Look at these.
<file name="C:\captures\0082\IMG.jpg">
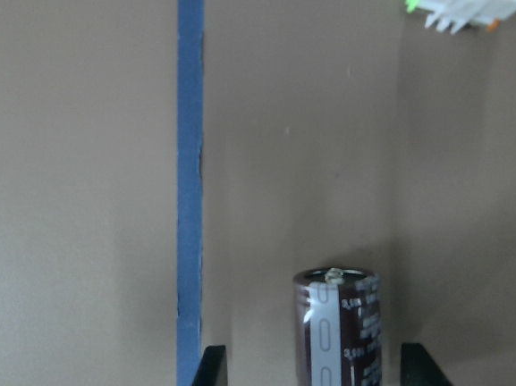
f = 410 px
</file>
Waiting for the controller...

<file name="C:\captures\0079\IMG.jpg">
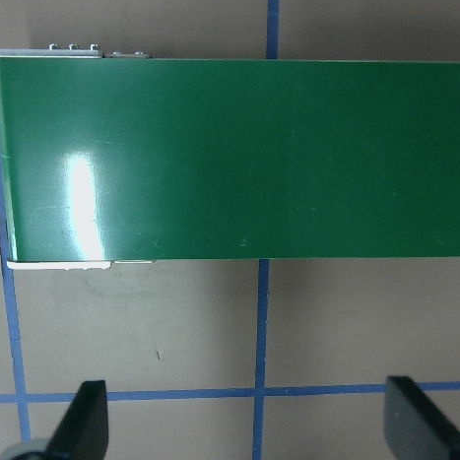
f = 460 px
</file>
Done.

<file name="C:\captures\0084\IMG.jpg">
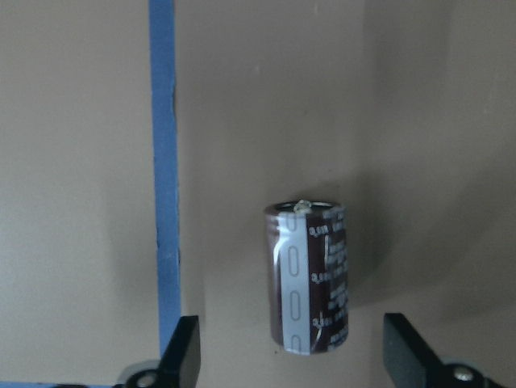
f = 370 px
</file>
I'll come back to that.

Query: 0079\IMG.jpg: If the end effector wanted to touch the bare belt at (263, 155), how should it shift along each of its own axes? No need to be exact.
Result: 30 millimeters right, then 91 millimeters up, then 194 millimeters forward
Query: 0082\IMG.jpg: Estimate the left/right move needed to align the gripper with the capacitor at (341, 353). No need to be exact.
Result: 7 millimeters right
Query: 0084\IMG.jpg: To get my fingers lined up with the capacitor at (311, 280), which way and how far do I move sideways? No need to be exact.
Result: 5 millimeters right
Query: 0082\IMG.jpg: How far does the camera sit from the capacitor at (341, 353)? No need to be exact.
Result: 134 millimeters
